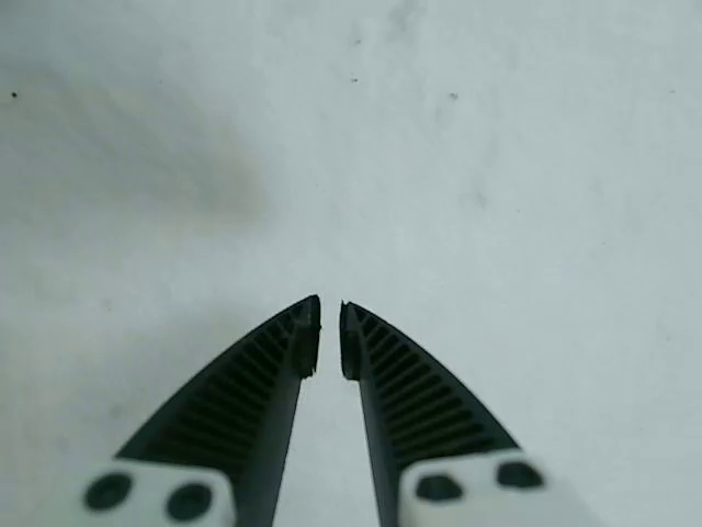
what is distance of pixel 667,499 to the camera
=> In camera coordinates, pixel 667,499 has a depth of 22.9 centimetres.
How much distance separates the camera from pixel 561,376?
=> Pixel 561,376 sits 19.4 centimetres from the camera.
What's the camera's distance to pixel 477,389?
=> The image puts pixel 477,389 at a depth of 18.7 centimetres.
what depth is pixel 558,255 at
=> The depth at pixel 558,255 is 17.8 centimetres.
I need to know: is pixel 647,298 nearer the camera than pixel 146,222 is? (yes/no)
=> No.
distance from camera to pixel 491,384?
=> Pixel 491,384 sits 18.8 centimetres from the camera.
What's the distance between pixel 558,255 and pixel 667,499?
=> Going straight from pixel 558,255 to pixel 667,499 covers 14.2 centimetres.
